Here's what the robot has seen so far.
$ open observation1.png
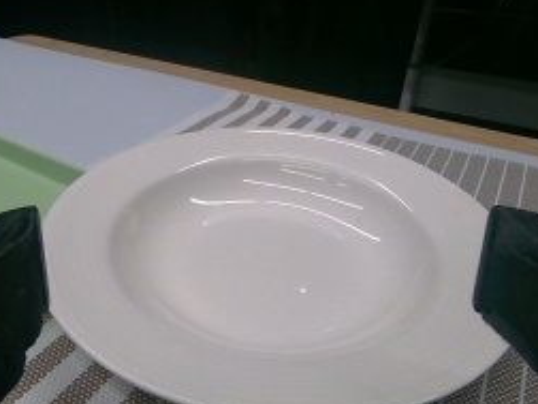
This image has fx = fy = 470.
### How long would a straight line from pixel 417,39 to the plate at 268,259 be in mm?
1544

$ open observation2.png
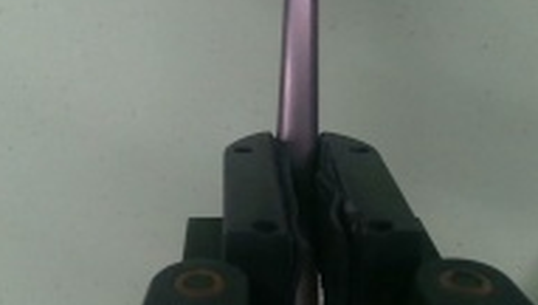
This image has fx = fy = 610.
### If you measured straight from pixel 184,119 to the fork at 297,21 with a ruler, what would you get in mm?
66

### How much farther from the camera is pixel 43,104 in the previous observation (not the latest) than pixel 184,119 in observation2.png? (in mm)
276

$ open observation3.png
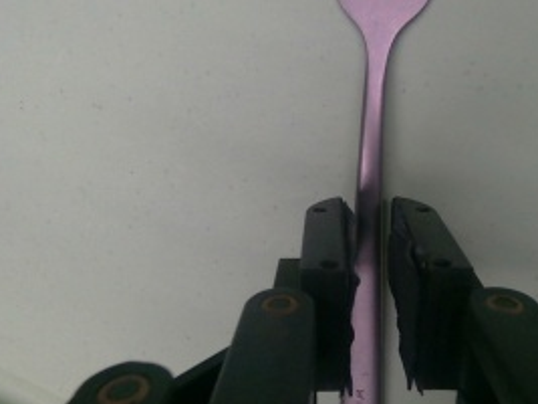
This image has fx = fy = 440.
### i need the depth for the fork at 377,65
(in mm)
104

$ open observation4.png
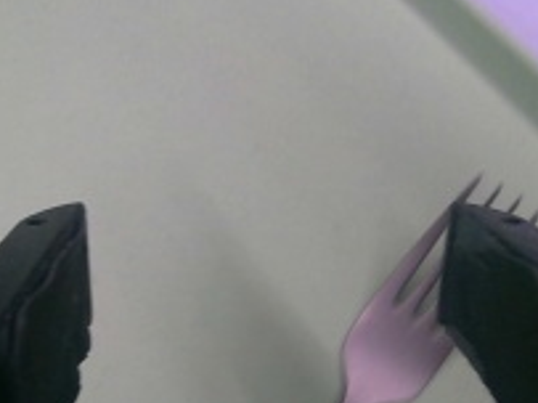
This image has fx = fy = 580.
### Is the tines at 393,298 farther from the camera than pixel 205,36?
no

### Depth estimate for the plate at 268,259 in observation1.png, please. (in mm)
241

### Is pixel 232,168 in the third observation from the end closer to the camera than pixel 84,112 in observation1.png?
yes

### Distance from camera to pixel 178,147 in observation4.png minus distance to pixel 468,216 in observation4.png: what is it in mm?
85

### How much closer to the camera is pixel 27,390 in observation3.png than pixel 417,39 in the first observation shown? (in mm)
1412

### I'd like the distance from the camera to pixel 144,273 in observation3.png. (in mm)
146

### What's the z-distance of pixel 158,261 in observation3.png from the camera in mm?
143

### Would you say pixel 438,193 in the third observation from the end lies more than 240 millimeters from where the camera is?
no

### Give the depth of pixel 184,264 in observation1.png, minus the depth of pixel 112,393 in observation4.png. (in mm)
75

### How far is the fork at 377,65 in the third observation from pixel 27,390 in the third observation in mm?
174

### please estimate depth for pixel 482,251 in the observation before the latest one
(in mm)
107

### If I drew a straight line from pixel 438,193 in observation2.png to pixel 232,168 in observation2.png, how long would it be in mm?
71

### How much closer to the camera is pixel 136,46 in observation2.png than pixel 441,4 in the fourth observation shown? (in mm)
38

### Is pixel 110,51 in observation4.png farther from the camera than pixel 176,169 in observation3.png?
yes

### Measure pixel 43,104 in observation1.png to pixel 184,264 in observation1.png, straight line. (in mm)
293

